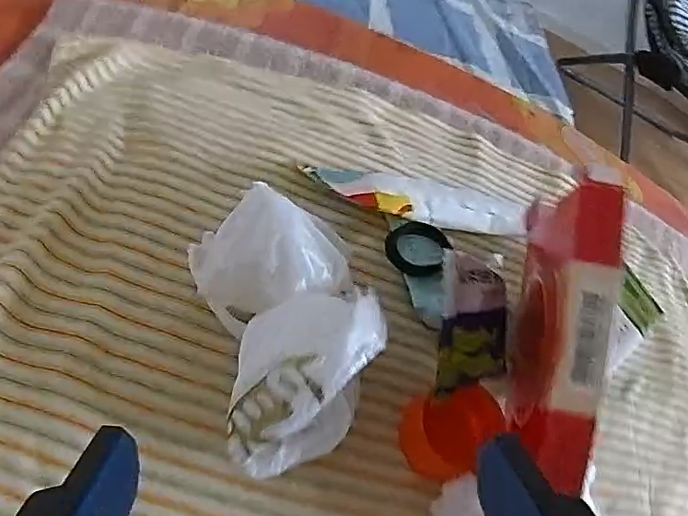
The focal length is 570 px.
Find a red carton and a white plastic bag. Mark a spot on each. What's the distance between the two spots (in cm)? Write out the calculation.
Red carton: at (574, 243), depth ≈ 21.0 cm
White plastic bag: at (272, 252), depth ≈ 21.0 cm
Difference in the image plane ≈ 12.0 cm
Depth difference = 21.0 - 21.0 = 0.0 cm
Straight-line distance = √(difference in the image plane² + depth difference²) = √(12.0² + 0.0²) = 12.0 cm
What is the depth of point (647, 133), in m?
1.40
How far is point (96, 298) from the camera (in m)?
0.24
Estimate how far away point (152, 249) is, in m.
0.27
